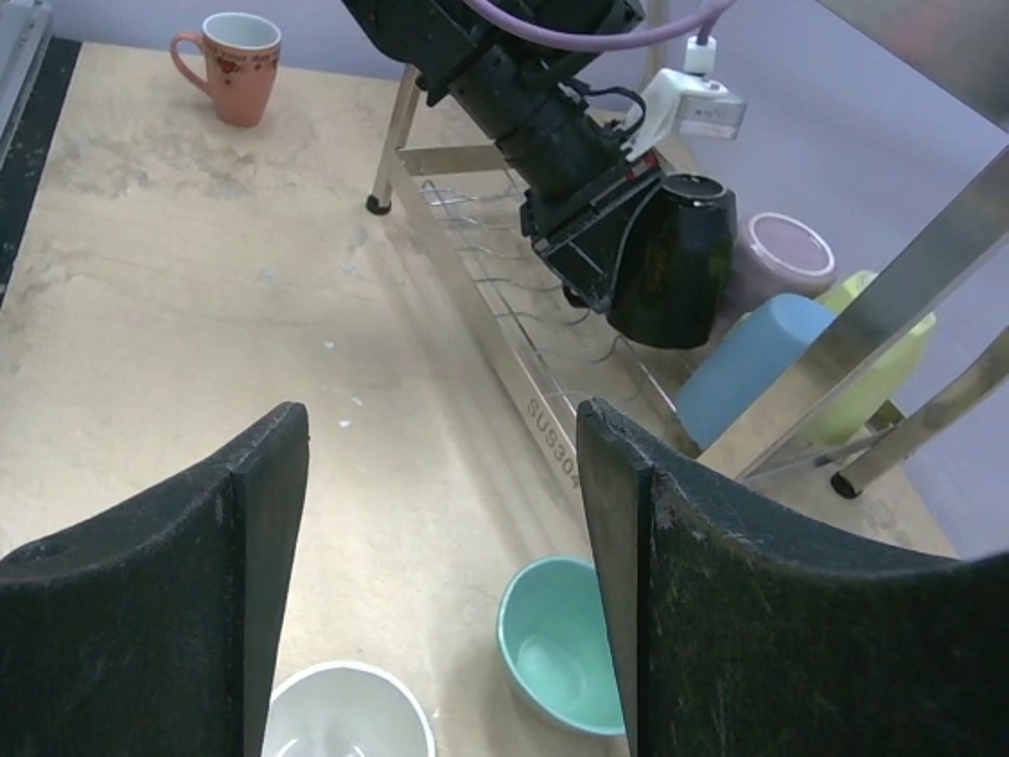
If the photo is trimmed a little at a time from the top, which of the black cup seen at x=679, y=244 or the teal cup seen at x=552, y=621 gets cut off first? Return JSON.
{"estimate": "the black cup"}
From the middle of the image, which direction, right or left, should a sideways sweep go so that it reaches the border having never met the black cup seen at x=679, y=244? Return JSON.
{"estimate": "left"}
